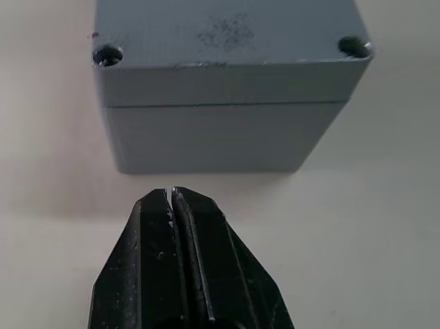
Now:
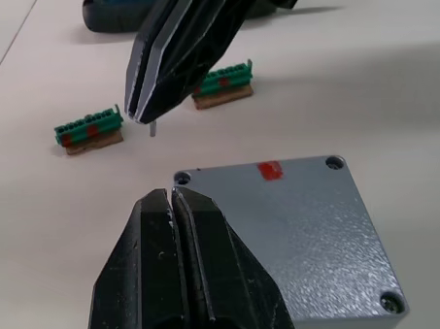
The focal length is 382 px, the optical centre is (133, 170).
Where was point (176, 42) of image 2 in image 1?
out of view
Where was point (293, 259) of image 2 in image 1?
[227, 5]
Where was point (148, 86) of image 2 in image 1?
out of view
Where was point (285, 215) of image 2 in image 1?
out of view
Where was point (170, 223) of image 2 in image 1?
on the gripper
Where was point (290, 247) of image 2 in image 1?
out of view
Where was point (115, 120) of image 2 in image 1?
out of view
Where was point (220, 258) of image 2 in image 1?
on the gripper
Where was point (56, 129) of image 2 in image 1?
out of view
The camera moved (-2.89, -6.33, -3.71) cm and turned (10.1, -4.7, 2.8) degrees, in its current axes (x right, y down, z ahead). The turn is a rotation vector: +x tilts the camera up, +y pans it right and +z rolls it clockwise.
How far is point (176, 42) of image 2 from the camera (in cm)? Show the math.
Match in image 1: out of view, so can't triangulate
Estimated depth ≈ 14.2 cm
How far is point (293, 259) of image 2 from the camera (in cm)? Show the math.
Match in image 1: (227, 5)
Lens distortion: small
With the camera's turn undone = (227, 5) rotated by (-10.1, 4.7, -2.8) degrees = (248, 72)
Shift in y = 72 − 259 = -187 px
Pixels from centre = 72 − 170 = -98 px
Depth = (focal length × move down − pixels from centre × move ahead) ÷ shift = (382 × (-6.33) − (-98) × (-3.71)) ÷ (-187) = (-2418.06 − 363.58) ÷ (-187) = -2781.64 ÷ (-187) = 14.9 cm
